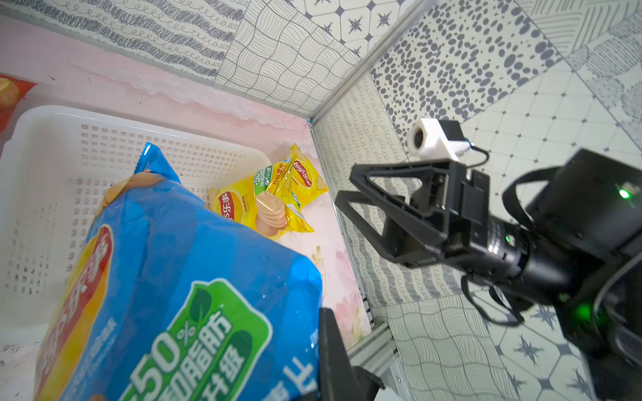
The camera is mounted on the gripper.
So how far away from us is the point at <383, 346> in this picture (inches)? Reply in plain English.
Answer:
Relative to the camera, the point at <383, 346> sits at a depth of 25.1 inches.
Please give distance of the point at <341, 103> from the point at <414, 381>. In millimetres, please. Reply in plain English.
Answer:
The vector from the point at <341, 103> to the point at <414, 381> has a length of 859 millimetres.
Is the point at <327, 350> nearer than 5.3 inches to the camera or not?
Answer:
yes
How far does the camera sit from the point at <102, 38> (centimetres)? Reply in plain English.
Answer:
The estimated depth of the point at <102, 38> from the camera is 48.0 centimetres.
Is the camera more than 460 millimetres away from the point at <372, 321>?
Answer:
yes
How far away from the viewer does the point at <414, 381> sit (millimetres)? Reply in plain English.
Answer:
Looking through the camera, the point at <414, 381> is about 633 millimetres away.
